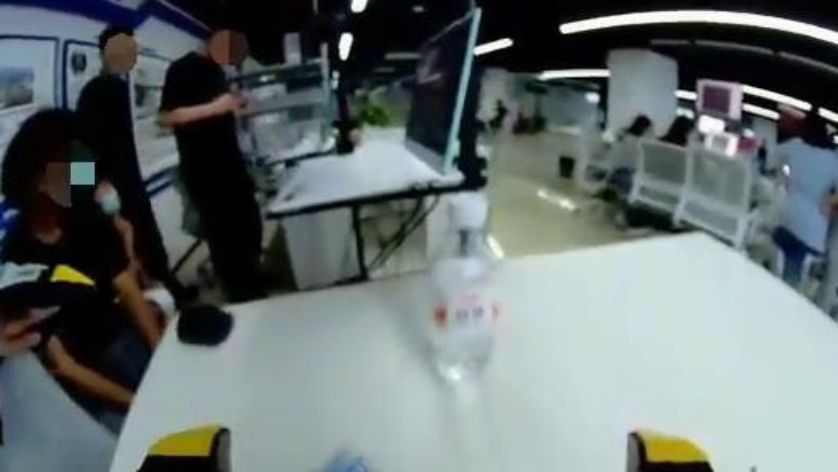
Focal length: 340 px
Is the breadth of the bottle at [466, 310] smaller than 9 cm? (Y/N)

Y.

